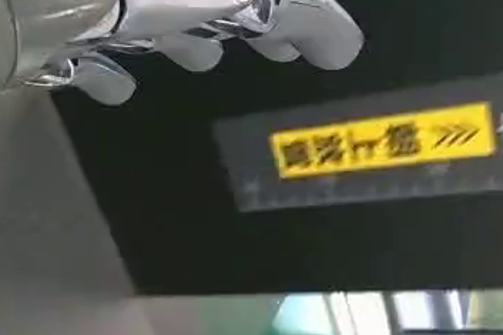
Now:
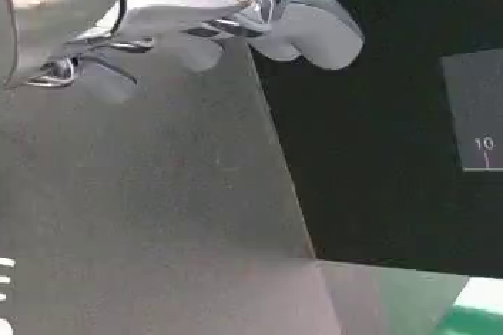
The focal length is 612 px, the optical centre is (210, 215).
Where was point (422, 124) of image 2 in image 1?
[205, 175]
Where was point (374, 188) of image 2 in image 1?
[175, 230]
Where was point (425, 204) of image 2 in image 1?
[216, 239]
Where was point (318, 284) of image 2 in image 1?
[140, 318]
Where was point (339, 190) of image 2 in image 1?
[148, 234]
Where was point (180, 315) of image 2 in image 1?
out of view
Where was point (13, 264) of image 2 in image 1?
out of view
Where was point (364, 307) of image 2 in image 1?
out of view
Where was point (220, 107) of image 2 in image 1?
[36, 171]
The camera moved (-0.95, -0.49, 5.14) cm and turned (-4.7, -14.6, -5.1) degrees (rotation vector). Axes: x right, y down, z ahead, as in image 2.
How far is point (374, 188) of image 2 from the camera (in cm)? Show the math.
Same point in image 1: (175, 230)
Lens distortion: small
Without the rotation = (175, 230) rotated by (4.7, 14.6, 5.1) degrees = (334, 183)
Parallax in x = 334 − 374 = -40 px
Pixels from centre = 334 − 210 = 124 px
Depth = (focal length × move right − pixels from centre × move ahead) ÷ parallax = (612 × (-0.95) − 124 × 5.14) ÷ (-40) = (-581.4 − 637.36) ÷ (-40) = -1218.76 ÷ (-40) = 30.5 cm
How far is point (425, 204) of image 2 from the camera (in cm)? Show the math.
Same point in image 1: (216, 239)
Lens distortion: small
Without the rotation = (216, 239) rotated by (4.7, 14.6, 5.1) degrees = (376, 196)
Parallax in x = 376 − 425 = -49 px
Pixels from centre = 376 − 210 = 166 px
Depth = (focal length × move right − pixels from centre × move ahead) ÷ parallax = (612 × (-0.95) − 166 × 5.14) ÷ (-49) = (-581.4 − 853.24) ÷ (-49) = -1434.64 ÷ (-49) = 29.3 cm
